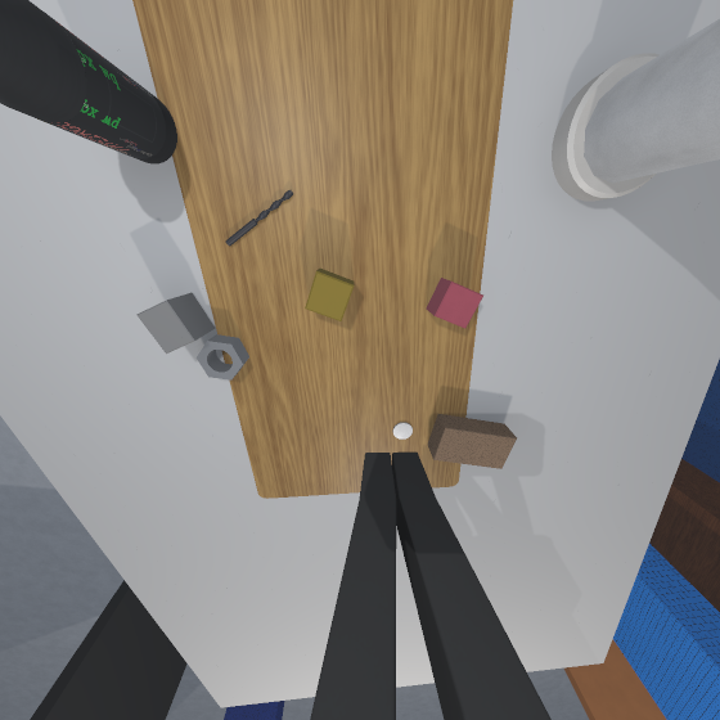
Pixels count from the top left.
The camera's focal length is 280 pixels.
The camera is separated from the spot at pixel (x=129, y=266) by 0.257 m.
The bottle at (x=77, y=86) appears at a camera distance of 0.142 m.
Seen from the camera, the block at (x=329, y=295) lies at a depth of 0.239 m.
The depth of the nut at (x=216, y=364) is 0.285 m.
